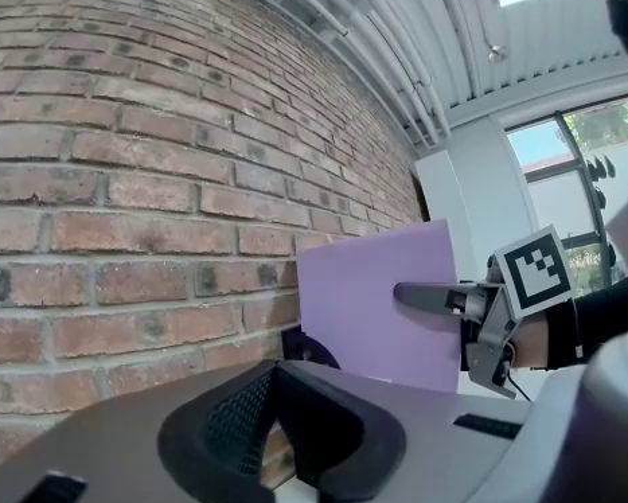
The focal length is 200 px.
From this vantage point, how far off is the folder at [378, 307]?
roughly 0.269 m
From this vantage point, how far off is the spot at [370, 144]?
roughly 0.928 m
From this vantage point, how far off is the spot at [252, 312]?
roughly 0.291 m
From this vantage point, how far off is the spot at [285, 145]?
roughly 0.433 m
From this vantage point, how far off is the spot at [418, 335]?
roughly 0.239 m
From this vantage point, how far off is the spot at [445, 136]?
roughly 2.157 m
